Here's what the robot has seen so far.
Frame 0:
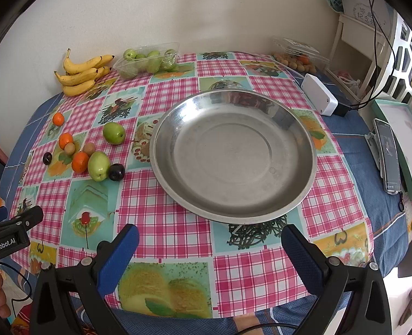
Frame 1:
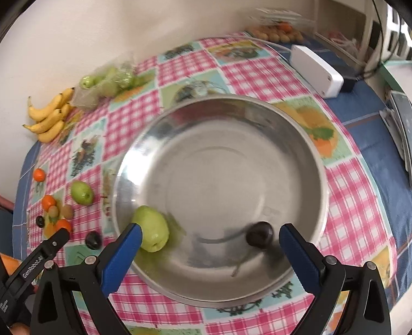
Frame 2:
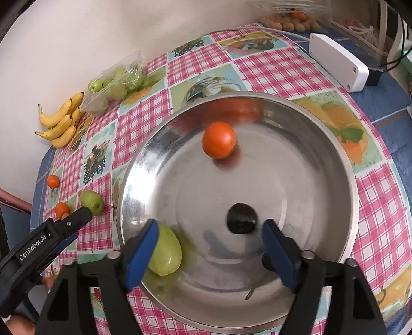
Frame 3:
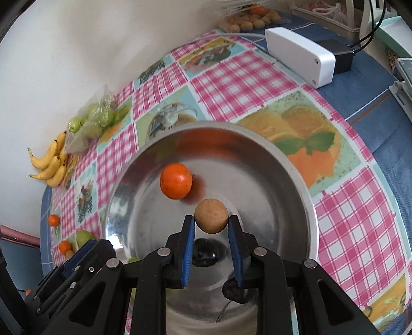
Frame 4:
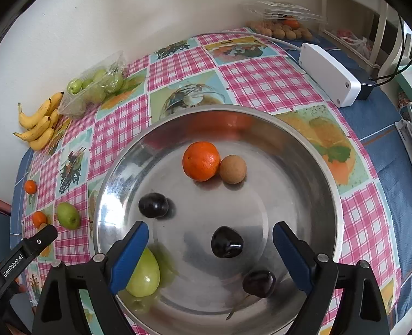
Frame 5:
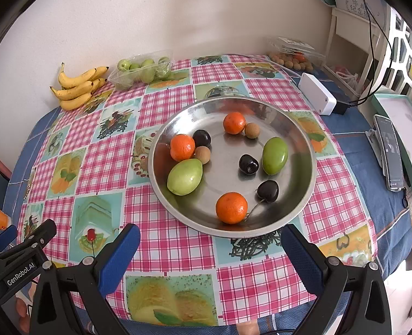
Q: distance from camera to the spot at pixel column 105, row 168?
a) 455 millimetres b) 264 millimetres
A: b)
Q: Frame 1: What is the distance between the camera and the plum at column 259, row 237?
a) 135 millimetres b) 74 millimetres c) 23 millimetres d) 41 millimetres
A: a)
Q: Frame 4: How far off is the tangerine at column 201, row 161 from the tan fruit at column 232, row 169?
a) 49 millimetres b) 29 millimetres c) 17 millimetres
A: b)
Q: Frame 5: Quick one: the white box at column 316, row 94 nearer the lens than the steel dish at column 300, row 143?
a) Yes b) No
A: b)
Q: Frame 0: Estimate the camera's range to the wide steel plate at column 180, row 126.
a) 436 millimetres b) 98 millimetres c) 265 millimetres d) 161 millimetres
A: c)
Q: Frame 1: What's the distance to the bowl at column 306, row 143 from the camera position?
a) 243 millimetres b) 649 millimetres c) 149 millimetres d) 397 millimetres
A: c)
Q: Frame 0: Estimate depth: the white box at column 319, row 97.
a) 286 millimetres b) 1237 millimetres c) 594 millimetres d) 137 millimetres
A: a)
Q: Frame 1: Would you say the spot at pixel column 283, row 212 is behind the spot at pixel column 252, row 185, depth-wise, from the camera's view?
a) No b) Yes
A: a)
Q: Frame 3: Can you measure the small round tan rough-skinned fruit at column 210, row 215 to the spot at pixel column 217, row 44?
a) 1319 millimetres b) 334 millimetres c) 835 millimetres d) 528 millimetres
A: b)
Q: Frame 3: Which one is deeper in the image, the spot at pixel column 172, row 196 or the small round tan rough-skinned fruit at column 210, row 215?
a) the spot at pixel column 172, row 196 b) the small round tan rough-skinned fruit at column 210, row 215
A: a)
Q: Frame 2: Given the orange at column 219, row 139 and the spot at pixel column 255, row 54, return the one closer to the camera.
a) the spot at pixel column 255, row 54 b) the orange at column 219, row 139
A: b)
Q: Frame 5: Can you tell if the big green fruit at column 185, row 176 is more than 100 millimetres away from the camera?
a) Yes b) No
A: a)
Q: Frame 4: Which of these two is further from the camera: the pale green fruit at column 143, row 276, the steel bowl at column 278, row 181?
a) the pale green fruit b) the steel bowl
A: b)
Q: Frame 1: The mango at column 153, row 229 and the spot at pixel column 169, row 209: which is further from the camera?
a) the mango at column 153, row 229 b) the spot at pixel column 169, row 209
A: b)
